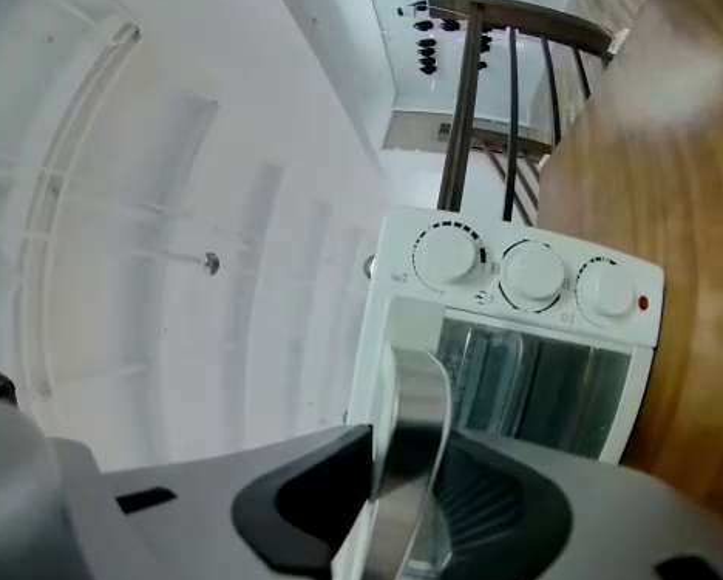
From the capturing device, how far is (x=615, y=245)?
0.623 feet

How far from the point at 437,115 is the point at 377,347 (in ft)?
14.177

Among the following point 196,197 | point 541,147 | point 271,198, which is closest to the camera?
point 541,147

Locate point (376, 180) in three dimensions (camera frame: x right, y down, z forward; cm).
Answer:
(18.1, -161.6, 330.8)

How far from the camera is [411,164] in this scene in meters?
3.466

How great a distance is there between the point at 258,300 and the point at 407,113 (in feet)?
12.462

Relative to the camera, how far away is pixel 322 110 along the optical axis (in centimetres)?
208.4

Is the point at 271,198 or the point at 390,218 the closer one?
the point at 390,218

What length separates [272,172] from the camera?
3238mm

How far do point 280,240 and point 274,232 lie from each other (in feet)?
0.571

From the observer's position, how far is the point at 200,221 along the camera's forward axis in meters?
2.477

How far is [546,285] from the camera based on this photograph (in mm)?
123

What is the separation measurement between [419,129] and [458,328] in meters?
4.136

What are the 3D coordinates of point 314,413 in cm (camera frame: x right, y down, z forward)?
(-113.7, 275.7, 488.2)

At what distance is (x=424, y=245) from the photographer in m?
0.159

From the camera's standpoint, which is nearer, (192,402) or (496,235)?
(496,235)

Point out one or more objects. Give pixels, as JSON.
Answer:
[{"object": "handle", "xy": [407, 438]}]

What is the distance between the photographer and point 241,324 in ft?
10.660
